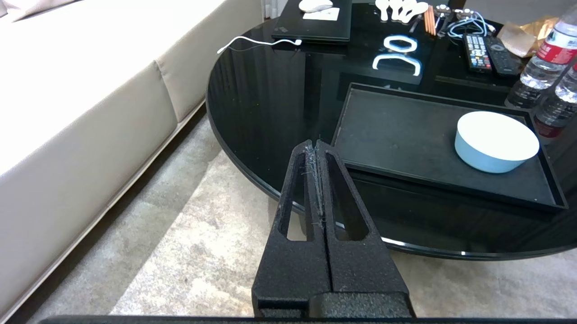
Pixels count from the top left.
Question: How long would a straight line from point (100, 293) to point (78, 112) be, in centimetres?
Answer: Estimated: 49.1 cm.

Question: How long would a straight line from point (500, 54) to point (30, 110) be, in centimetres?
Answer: Estimated: 116.5 cm.

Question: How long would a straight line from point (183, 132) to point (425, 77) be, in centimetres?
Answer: Estimated: 95.7 cm.

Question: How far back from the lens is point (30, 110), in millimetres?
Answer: The depth is 691 mm.

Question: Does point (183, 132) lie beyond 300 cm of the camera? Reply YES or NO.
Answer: NO

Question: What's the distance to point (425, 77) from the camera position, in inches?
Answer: It's about 27.9 in away.

